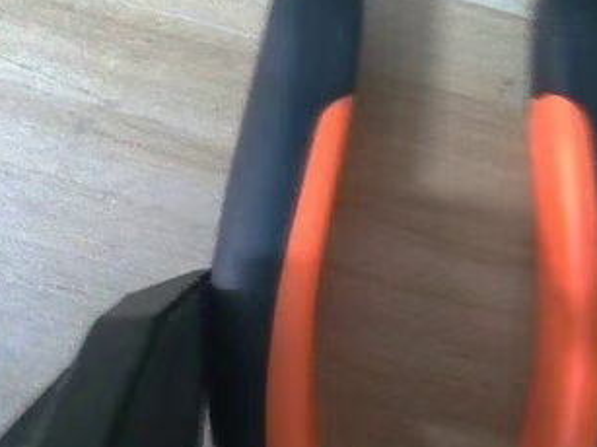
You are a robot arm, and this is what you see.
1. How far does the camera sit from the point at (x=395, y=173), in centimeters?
11.0 centimeters.
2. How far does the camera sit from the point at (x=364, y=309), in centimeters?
10.8 centimeters.
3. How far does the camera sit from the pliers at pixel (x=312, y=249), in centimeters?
9.3 centimeters.
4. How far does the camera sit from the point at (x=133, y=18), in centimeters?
11.4 centimeters.
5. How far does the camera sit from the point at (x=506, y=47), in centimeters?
11.2 centimeters.
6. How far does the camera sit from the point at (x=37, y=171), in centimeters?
11.3 centimeters.
